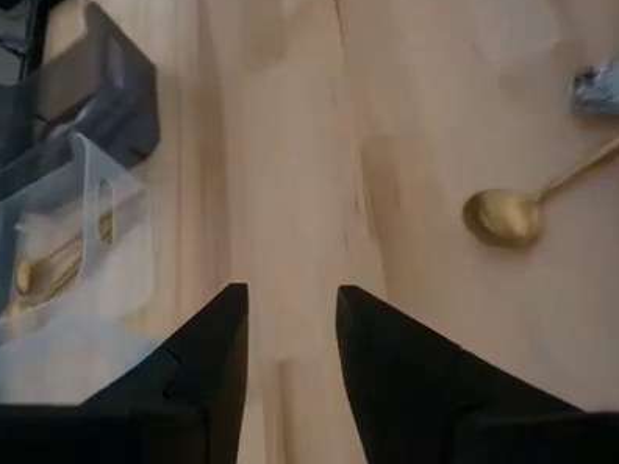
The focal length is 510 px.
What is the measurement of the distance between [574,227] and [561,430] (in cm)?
26.6

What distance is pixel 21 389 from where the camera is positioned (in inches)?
16.69

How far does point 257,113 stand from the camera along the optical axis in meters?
0.41

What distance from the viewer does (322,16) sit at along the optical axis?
41.3 centimetres

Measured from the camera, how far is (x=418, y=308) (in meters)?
0.30

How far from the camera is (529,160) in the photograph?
0.998 feet

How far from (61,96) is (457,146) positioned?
16.55 inches

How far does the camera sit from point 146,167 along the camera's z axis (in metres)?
0.45

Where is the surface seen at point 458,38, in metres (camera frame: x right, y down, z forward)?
(0.099, -0.131, 0.351)

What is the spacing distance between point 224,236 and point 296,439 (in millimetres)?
155

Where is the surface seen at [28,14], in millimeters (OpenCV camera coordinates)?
(-370, -287, 623)

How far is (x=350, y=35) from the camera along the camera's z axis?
39.3cm

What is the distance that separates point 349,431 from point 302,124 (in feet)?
0.72

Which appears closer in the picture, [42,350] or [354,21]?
[354,21]

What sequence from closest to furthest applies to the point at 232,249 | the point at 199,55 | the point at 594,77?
the point at 594,77 → the point at 232,249 → the point at 199,55

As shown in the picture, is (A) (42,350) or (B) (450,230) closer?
(B) (450,230)

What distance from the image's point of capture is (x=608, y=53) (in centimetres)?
30.5

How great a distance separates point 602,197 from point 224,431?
271 millimetres

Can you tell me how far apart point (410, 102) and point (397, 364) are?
0.988ft

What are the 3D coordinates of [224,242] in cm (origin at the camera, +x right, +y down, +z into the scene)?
(-6.6, 0.8, 38.2)

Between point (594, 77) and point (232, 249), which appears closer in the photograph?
point (594, 77)

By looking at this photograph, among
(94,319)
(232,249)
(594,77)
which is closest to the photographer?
(594,77)

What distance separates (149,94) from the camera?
18.03 inches
